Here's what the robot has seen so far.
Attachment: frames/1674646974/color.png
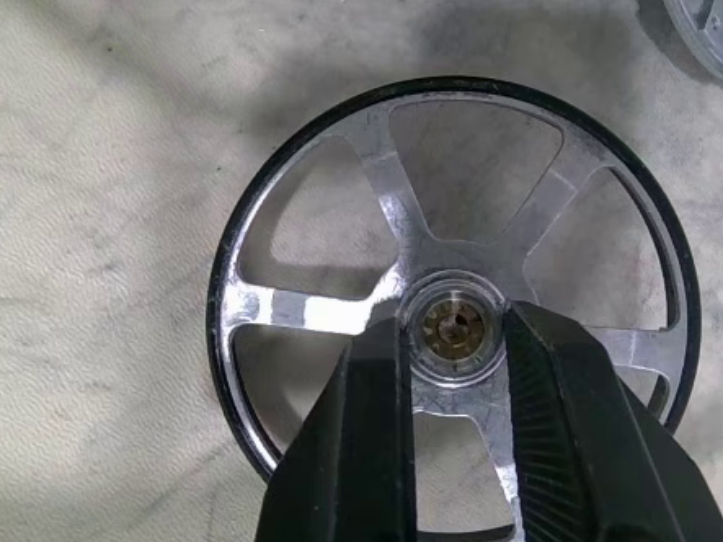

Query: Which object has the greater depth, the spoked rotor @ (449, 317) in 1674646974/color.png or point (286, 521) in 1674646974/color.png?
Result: spoked rotor @ (449, 317) in 1674646974/color.png
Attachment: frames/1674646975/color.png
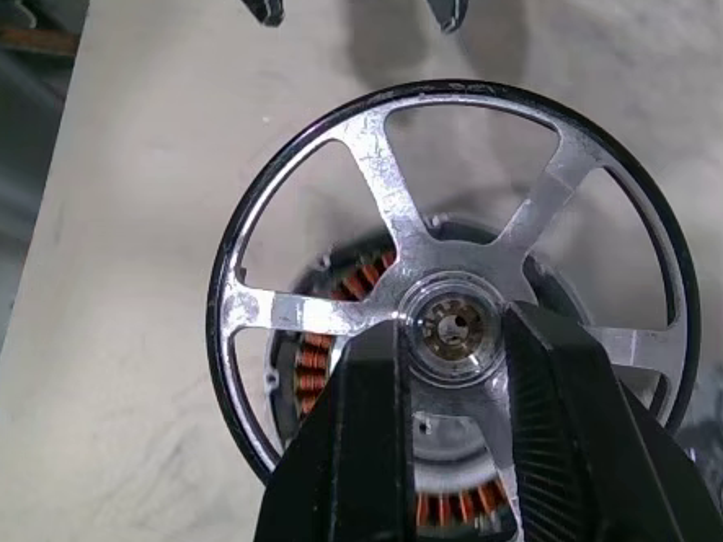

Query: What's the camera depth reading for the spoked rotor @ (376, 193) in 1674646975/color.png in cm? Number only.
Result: 10.8
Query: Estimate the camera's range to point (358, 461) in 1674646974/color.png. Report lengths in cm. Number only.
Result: 6.6
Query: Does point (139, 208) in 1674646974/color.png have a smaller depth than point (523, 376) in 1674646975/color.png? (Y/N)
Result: N.
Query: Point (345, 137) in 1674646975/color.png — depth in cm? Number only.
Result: 10.8
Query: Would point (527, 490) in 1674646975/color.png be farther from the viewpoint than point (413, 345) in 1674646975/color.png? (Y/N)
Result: N.
